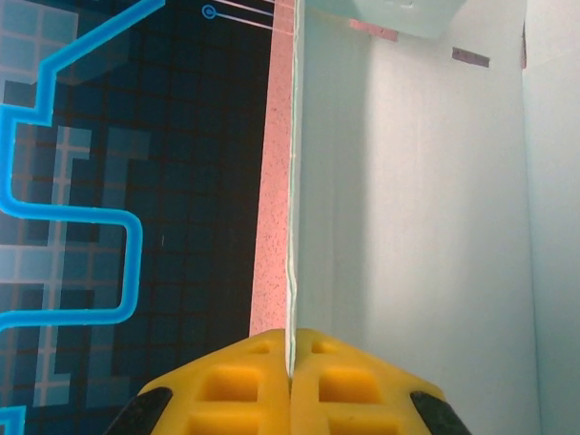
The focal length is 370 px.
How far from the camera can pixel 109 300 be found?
425 mm

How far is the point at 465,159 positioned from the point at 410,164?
0.073 feet

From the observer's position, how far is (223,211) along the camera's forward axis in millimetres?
473

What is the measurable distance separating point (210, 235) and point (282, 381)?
0.413m

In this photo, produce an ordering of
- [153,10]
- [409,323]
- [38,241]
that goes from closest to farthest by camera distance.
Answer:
1. [409,323]
2. [38,241]
3. [153,10]

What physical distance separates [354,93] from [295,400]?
85 mm

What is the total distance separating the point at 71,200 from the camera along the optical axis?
1.343ft

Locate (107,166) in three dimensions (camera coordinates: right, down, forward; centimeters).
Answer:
(-21.0, -5.9, 42.2)

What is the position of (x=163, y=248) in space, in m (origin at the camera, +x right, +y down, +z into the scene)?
(-0.153, 0.037, 0.447)

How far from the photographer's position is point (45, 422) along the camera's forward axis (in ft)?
1.319

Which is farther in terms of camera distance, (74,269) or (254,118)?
(254,118)

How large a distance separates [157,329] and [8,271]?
0.559ft

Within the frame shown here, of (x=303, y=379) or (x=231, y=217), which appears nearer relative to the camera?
(x=303, y=379)

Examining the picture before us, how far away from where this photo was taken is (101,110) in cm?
41.9

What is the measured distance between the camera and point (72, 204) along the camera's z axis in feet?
1.345

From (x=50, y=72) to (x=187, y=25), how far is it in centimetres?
16.6

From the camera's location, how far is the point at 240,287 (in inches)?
19.00

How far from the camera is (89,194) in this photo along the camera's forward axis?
1.365ft

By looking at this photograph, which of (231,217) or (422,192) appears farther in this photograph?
(231,217)

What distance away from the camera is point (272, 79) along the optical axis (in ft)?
1.568

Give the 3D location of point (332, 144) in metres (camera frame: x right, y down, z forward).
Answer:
(0.012, -0.021, 0.107)

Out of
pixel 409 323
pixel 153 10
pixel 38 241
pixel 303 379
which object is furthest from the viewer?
pixel 153 10

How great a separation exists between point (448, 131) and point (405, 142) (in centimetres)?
1.8
